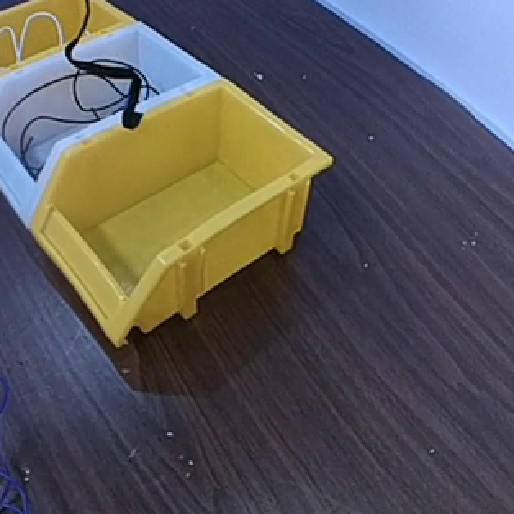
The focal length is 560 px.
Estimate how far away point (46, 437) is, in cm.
30.5
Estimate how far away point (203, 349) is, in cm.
35.8
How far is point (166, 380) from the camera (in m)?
0.340
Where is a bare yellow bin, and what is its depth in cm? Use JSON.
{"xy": [154, 211], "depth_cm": 42.5}
